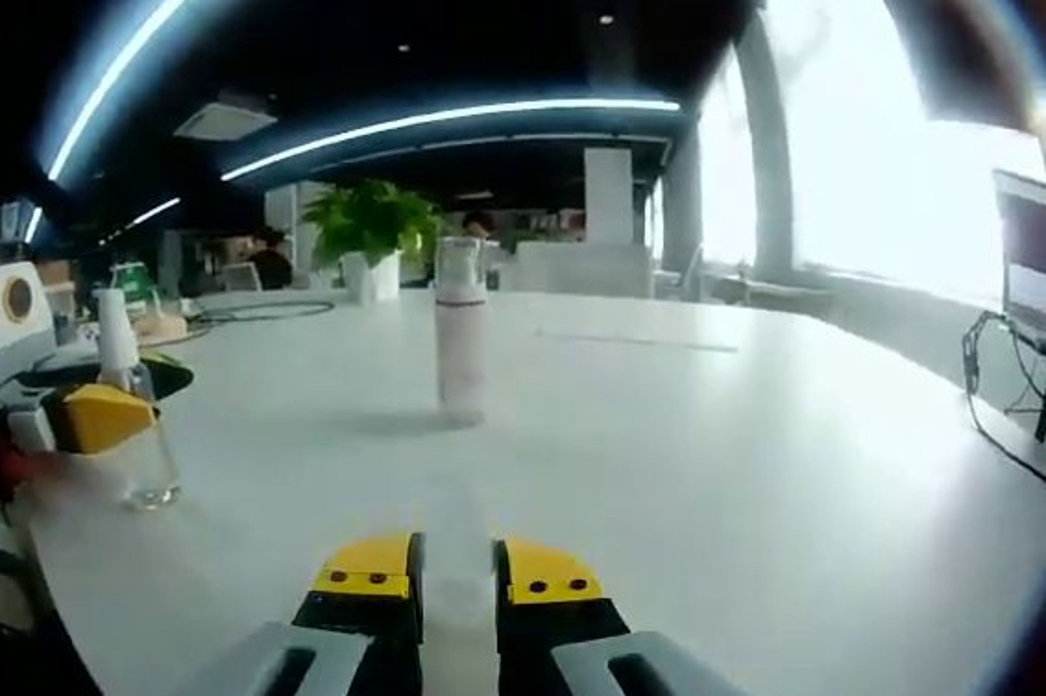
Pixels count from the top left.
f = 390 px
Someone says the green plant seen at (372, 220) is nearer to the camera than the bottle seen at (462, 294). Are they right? no
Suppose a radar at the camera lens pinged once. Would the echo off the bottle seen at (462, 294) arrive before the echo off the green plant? yes
